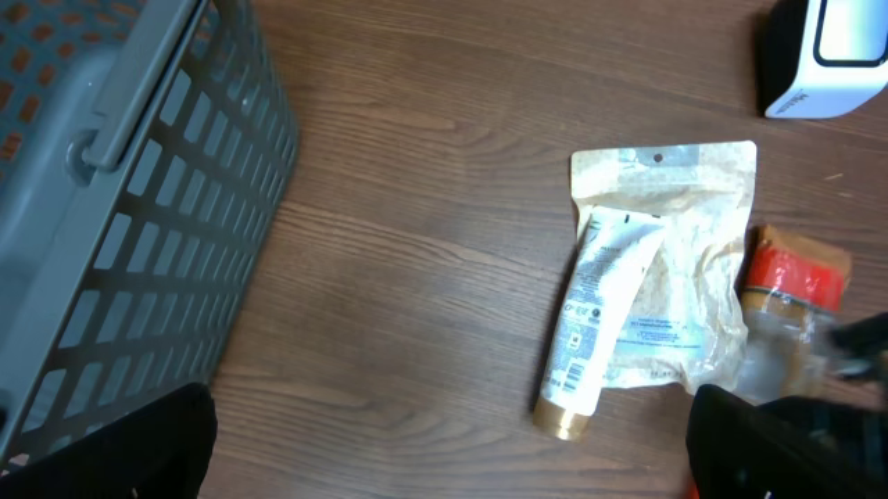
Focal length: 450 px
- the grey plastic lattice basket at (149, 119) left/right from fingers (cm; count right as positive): -13
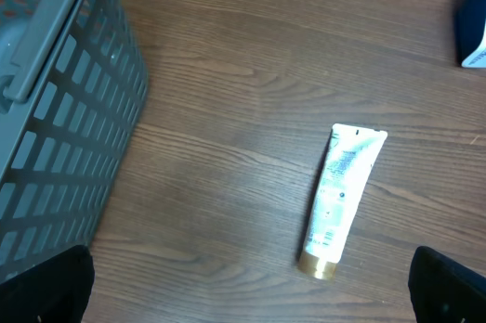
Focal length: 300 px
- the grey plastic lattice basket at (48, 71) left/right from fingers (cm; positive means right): -13
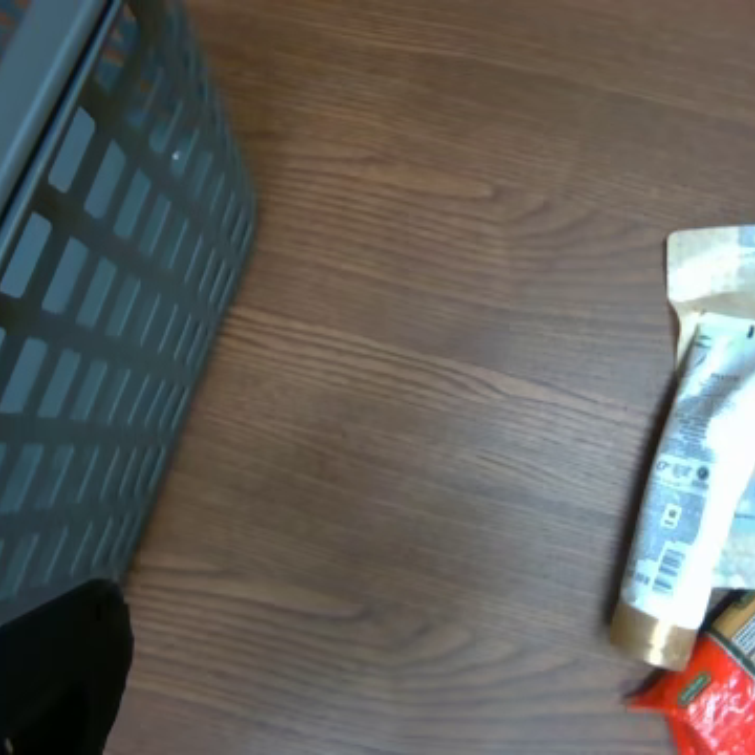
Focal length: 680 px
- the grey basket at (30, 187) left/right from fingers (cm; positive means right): -12
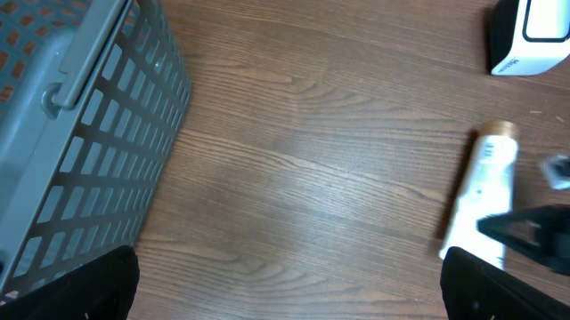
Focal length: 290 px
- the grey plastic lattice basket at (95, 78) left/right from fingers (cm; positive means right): -13
